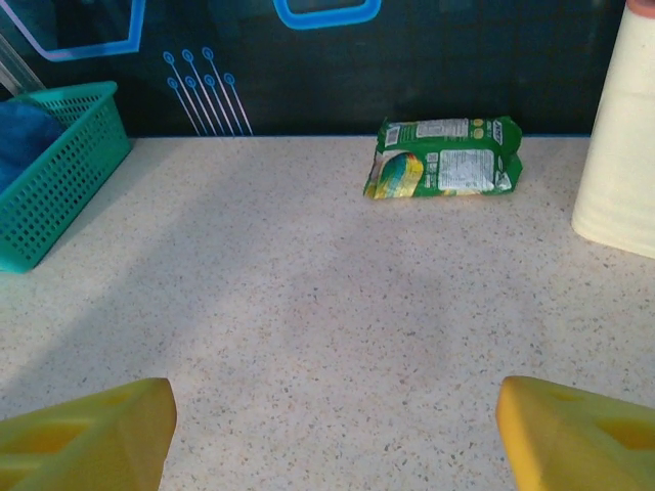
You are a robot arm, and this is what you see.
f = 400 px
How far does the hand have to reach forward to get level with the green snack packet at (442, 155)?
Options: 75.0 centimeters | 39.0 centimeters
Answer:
39.0 centimeters
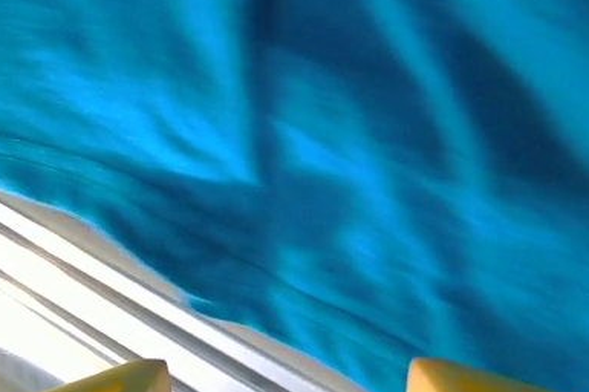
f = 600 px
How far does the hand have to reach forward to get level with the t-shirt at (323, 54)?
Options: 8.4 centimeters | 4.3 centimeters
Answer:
4.3 centimeters
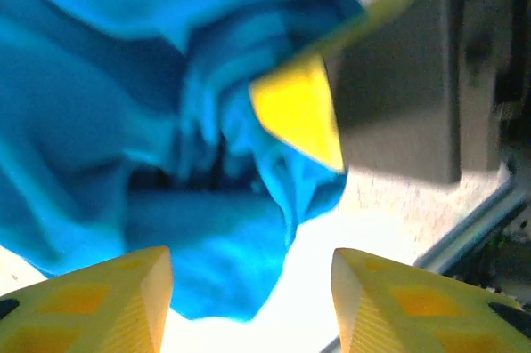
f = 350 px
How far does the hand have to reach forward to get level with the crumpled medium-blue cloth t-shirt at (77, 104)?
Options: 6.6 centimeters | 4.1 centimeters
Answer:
6.6 centimeters
